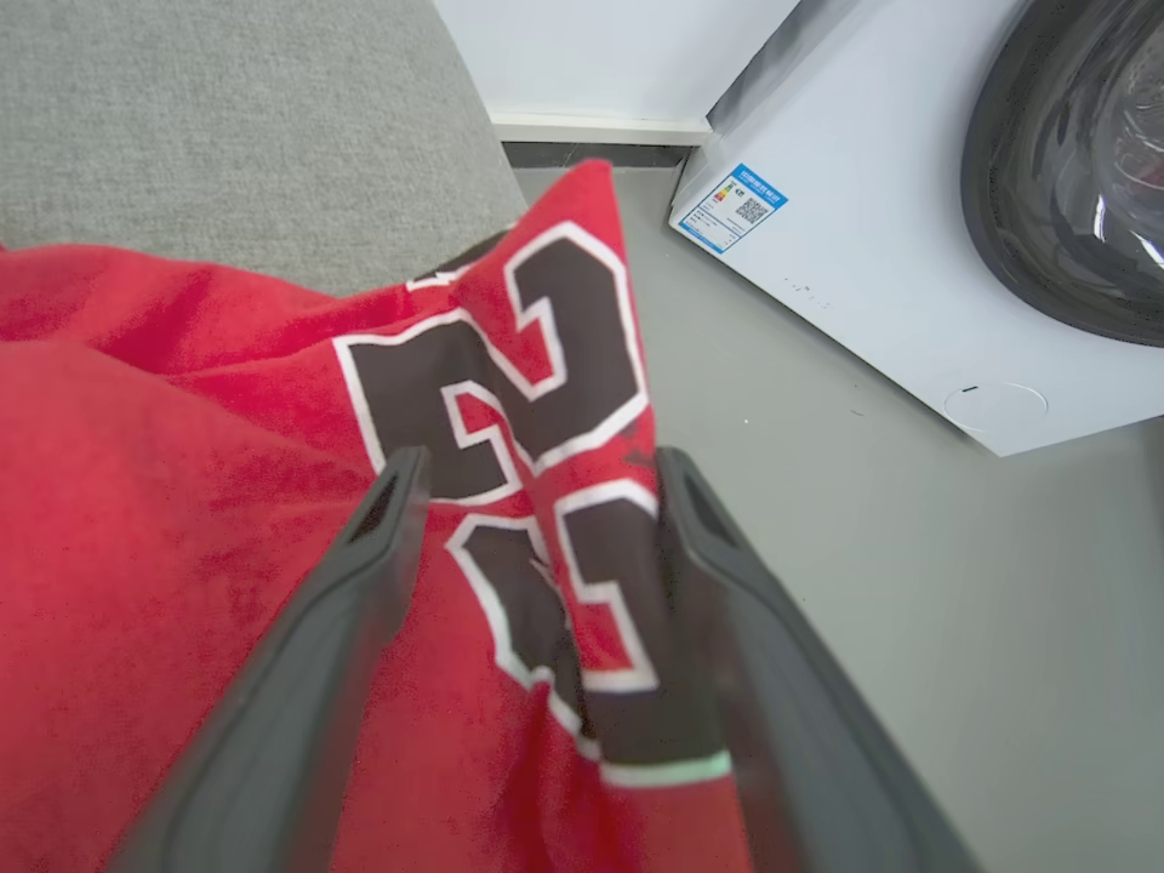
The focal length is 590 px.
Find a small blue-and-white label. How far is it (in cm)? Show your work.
Pixel: (731, 207)
Opposite edges: (698, 242), (765, 180)
Apparent size = sqrt((765 - 698)**2 + (242 - 180)**2) = 91 px
True size ~ 10.9 cm
Distance = focal length * true size / apparent size = 590 * 10.9 / 91 = 70.7 cm
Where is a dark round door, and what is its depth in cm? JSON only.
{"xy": [1153, 170], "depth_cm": 46.0}
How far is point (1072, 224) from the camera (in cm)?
51.3
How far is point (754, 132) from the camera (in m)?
0.651
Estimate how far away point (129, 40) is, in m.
0.153
